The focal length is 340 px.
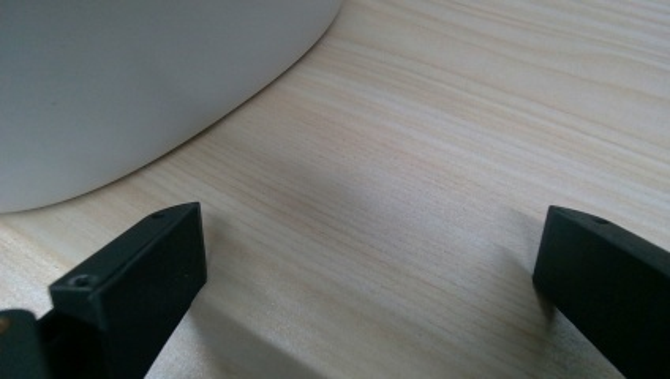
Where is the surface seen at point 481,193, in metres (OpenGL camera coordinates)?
(0.048, -0.001, -0.112)

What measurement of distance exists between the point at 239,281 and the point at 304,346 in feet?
0.086

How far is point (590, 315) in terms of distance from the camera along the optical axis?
7.0 centimetres

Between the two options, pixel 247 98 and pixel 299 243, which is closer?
pixel 299 243

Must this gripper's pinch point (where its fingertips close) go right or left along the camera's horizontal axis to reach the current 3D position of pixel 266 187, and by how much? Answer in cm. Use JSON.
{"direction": "left", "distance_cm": 3.1}

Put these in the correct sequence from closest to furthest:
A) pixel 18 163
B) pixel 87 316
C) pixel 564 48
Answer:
pixel 87 316 → pixel 18 163 → pixel 564 48

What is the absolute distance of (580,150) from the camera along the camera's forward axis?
4.66 inches

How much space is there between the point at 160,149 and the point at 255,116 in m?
0.034

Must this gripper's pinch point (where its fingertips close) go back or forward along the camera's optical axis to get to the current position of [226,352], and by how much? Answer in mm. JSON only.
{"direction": "back", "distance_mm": 20}

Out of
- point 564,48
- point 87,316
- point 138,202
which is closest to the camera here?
point 87,316

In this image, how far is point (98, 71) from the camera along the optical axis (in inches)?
3.34

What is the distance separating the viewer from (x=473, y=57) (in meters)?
0.139

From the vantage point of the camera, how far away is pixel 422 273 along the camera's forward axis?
101 mm

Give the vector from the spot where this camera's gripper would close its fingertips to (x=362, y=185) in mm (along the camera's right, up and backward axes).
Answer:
(1, 8, -2)

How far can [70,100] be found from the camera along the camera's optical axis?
0.085 metres

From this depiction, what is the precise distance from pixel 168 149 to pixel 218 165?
0.018 meters

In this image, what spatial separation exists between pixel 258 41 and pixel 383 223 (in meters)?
0.074

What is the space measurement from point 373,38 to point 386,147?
5.4 centimetres

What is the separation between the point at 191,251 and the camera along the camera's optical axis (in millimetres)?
77

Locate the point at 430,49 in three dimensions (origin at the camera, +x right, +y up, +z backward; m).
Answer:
(0.040, 0.057, -0.141)

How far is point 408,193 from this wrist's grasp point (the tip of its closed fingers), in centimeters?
1.6

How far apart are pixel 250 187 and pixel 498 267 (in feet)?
0.267

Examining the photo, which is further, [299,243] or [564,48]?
[564,48]

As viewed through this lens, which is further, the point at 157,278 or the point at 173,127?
the point at 173,127

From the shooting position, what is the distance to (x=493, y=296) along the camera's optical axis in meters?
0.098

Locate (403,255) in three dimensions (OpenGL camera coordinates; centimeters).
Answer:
(2.1, -2.0, -10.3)

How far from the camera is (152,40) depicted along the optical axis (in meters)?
0.089
